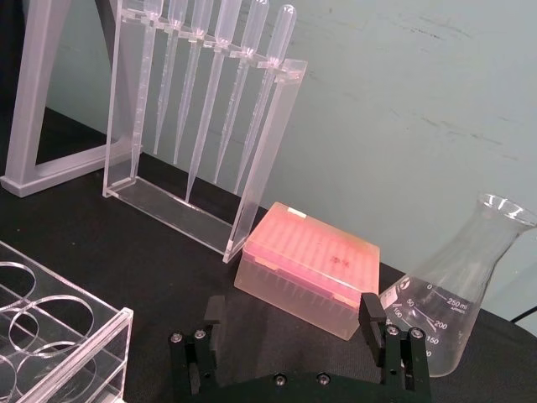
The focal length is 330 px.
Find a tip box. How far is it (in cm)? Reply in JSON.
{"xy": [306, 269], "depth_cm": 27.8}
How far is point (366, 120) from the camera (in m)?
0.645
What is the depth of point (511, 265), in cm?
66.0
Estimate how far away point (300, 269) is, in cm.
27.9
